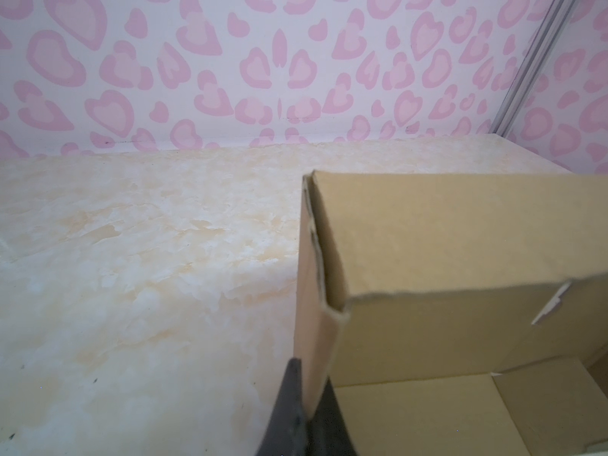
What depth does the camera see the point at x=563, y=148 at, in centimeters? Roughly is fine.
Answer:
The depth is 58cm.
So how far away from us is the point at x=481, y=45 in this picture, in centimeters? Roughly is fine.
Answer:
About 56cm.
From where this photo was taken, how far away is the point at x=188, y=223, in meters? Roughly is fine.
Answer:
The depth is 0.34m.
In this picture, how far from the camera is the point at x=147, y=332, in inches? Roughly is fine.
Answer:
It's 9in away.
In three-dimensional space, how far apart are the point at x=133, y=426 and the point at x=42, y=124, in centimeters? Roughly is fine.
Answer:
approx 52cm
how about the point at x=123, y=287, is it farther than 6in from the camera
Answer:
Yes
